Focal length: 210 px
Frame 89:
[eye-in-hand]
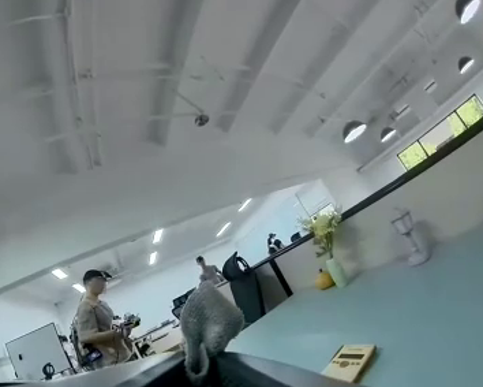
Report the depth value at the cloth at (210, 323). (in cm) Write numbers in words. nine centimetres
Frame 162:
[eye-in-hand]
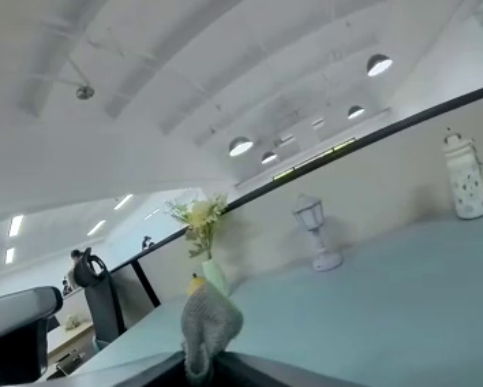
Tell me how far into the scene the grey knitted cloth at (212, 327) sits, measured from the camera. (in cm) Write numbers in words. nine centimetres
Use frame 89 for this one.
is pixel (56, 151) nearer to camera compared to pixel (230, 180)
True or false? true
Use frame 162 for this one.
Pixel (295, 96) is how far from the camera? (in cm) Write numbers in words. five hundred twenty-two centimetres
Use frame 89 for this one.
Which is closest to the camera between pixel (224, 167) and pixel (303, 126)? pixel (224, 167)
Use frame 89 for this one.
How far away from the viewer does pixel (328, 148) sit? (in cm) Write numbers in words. five hundred sixty-nine centimetres
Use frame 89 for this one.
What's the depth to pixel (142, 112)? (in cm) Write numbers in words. two hundred seventy-eight centimetres
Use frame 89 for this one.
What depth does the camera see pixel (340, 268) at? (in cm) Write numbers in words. seventy-six centimetres
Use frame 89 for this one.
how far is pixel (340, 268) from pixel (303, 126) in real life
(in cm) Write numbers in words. four hundred eighty-eight centimetres
